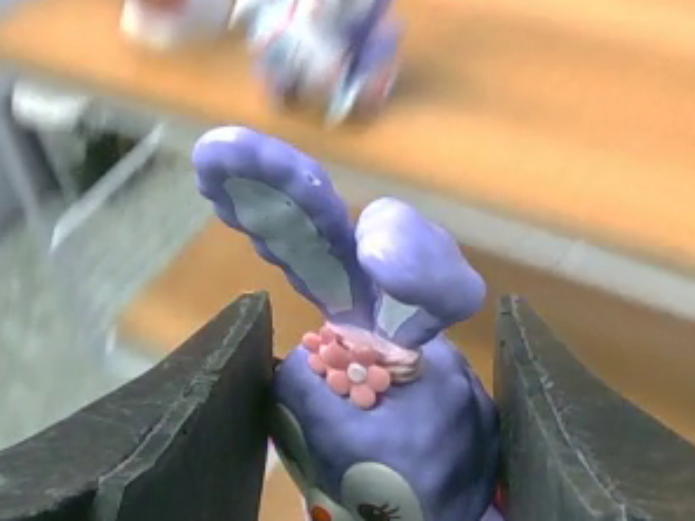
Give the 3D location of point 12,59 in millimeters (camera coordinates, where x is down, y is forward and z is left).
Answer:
(-68, 316, 113)

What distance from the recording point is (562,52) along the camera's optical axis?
11.32 inches

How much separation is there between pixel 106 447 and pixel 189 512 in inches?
0.42

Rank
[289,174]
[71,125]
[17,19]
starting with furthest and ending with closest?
[71,125] → [17,19] → [289,174]

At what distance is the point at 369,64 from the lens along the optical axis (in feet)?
0.863

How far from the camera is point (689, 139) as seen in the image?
253 mm

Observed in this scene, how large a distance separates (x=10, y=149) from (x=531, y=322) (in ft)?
2.728

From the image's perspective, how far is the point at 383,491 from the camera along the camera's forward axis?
0.412ft

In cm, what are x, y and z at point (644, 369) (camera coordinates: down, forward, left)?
(4.7, 39.6, -12.9)

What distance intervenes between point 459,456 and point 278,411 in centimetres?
2.6

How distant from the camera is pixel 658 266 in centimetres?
22.9

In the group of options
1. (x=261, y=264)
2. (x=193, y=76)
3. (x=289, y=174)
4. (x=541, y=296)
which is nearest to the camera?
(x=289, y=174)

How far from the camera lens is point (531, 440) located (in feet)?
0.288

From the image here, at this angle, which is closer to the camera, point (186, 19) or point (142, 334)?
point (186, 19)

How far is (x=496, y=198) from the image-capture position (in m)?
0.245

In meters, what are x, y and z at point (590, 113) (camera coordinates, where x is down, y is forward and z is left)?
(-0.043, 0.265, -0.071)

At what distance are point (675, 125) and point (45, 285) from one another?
67.1cm

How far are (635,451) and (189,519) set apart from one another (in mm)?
43

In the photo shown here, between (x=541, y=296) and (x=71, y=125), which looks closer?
(x=541, y=296)

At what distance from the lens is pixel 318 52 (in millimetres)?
257

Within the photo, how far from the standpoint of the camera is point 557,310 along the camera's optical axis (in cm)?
42.3

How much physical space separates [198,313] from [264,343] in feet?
1.058

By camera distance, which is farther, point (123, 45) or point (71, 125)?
point (71, 125)
